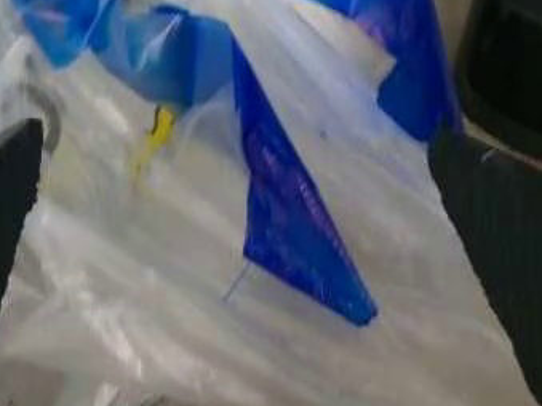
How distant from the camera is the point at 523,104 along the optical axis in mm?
812

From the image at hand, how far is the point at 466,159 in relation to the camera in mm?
118

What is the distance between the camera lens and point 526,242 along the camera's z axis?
0.101m

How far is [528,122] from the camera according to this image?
2.683ft
